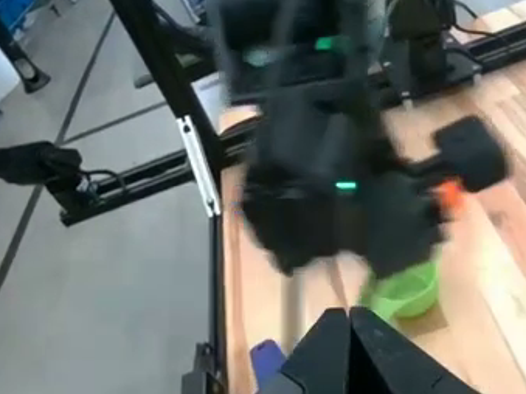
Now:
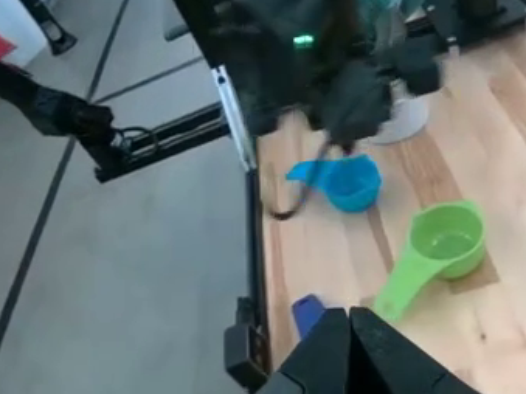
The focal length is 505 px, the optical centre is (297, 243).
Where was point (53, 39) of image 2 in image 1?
[26, 77]
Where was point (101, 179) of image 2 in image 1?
[67, 222]
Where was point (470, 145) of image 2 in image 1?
hidden
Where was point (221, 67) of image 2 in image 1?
[186, 117]
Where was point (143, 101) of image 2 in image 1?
[112, 141]
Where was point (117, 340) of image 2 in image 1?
[81, 383]
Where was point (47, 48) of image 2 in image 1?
[20, 86]
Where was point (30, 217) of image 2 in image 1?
out of view
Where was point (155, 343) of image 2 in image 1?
[121, 385]
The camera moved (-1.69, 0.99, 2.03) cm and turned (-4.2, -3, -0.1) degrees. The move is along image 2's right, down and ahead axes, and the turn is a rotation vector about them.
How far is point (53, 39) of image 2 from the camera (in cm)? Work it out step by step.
Match in image 1: (26, 77)
Lens distortion: small
With the camera's turn undone = (26, 77) rotated by (4.2, 3, 0.1) degrees = (53, 39)
Disparity in x = 53 - 53 = 0 px, too small to triangulate
Depth ≈ 426.6 cm
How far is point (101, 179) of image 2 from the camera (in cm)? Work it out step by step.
Match in image 1: (67, 222)
Lens distortion: small
With the camera's turn undone = (67, 222) rotated by (4.2, 3, 0.1) degrees = (97, 185)
Disparity in y = 185 - 179 = 6 px, too small to triangulate
Depth ≈ 84.5 cm
